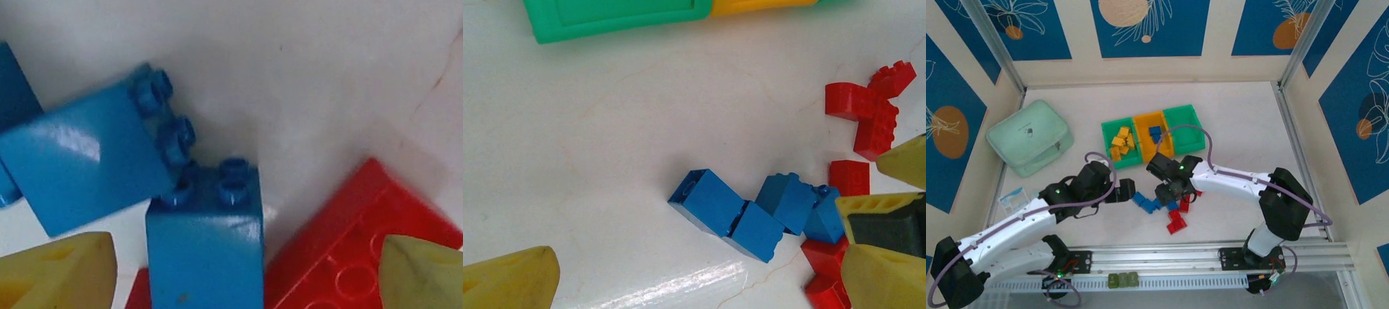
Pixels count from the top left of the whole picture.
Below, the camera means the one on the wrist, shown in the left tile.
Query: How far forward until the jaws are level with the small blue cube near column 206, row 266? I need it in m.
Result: Approximately 0.019 meters.
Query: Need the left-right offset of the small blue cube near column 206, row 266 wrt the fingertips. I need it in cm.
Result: Left: 1.2 centimeters.
